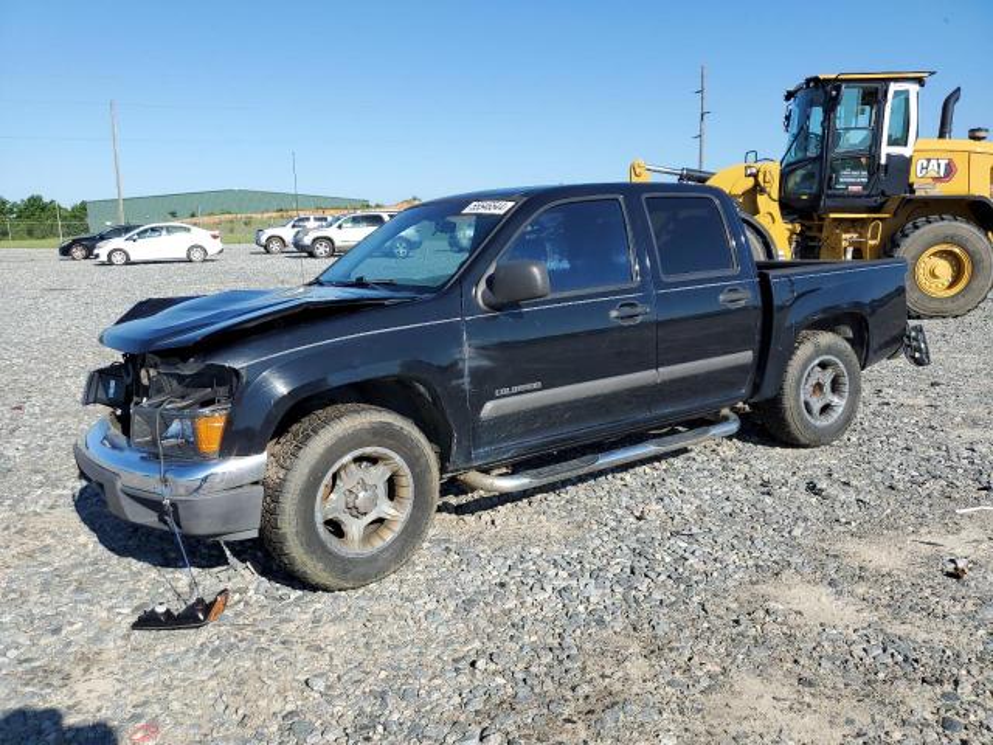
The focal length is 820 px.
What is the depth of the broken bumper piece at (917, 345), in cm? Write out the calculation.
Endpoints: (913, 323), (919, 367)
True size ~ 35.0 cm
Size in pixels = sqrt((919 - 913)**2 + (367 - 323)**2) = 44 px
Distance from the camera = focal length * true size / size in pixels = 820 * 35.0 / 44 = 652.3 cm
